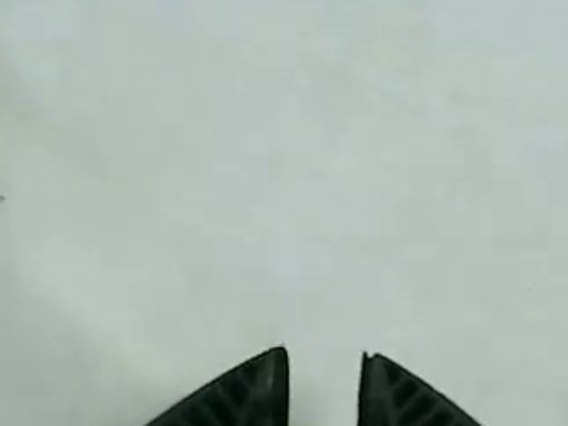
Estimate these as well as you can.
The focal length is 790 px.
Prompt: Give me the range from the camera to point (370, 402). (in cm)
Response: About 12.1 centimetres

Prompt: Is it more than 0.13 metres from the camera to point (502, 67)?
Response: Yes

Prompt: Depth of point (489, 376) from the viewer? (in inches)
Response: About 5.7 inches

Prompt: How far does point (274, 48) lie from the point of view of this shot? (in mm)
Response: About 171 millimetres

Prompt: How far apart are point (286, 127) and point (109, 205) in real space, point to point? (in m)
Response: About 0.040 metres

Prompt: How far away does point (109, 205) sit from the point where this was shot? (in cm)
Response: About 16.6 centimetres

